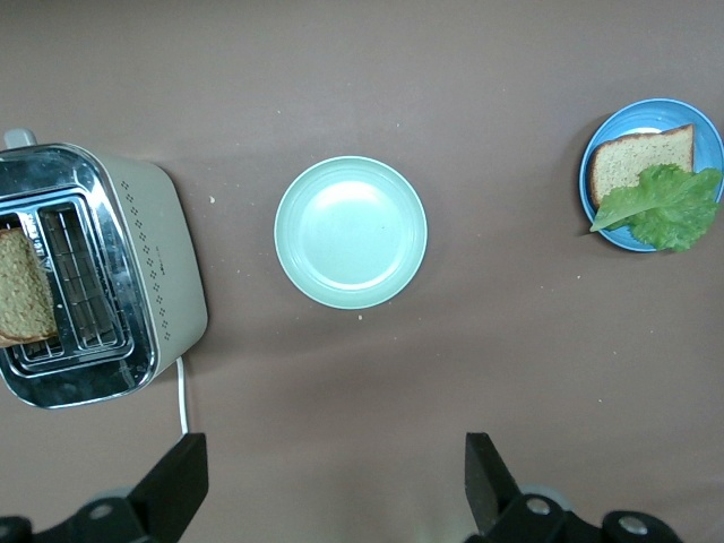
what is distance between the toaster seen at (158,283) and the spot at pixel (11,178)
154 mm
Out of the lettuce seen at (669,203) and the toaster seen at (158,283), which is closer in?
The toaster
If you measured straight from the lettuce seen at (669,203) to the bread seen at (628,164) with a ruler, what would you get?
72 mm
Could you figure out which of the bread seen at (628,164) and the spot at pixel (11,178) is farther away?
The bread seen at (628,164)
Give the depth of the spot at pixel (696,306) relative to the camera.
632 mm
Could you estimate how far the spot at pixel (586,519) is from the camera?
676 mm
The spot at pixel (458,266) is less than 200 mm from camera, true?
No
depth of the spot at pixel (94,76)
551 mm
